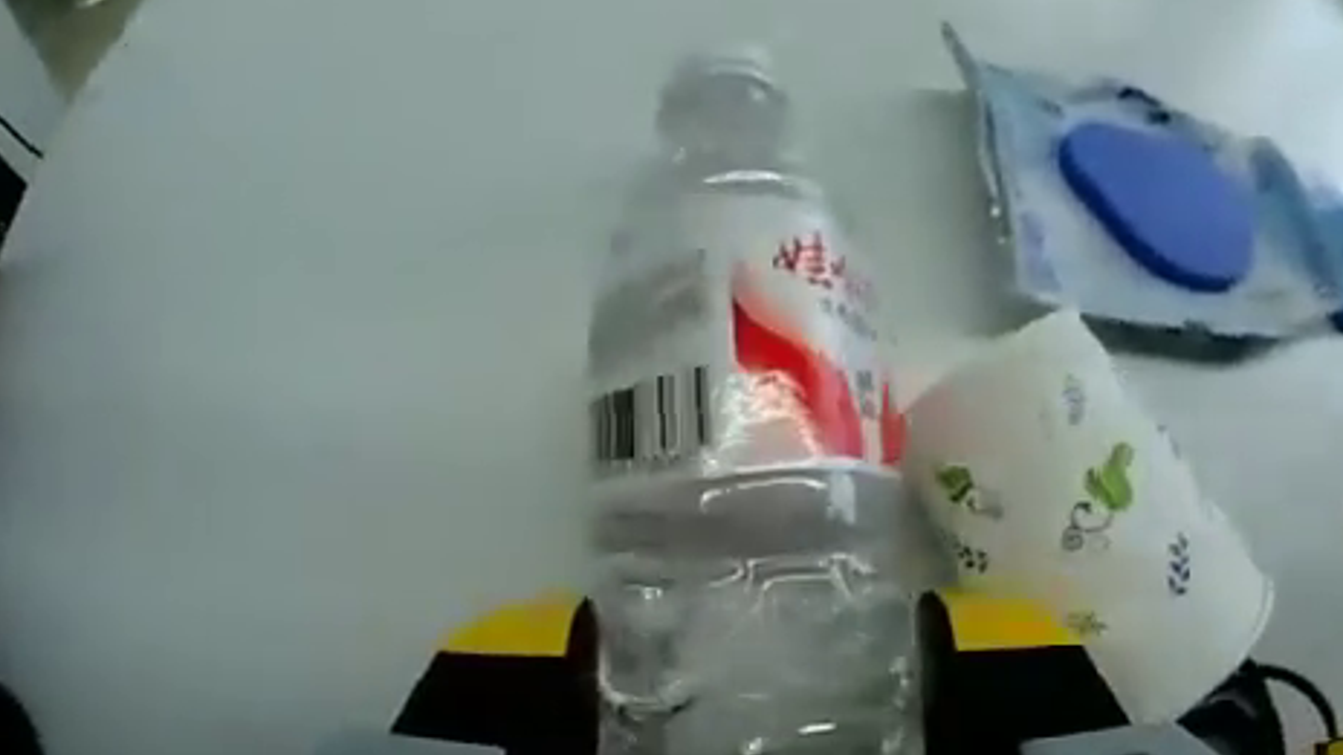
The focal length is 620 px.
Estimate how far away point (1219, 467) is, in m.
0.167
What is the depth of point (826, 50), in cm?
21.6
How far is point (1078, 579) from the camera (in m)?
0.097
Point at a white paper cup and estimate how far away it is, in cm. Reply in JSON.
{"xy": [1063, 501], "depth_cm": 10.2}
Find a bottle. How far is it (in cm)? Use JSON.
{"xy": [748, 429], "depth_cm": 9.4}
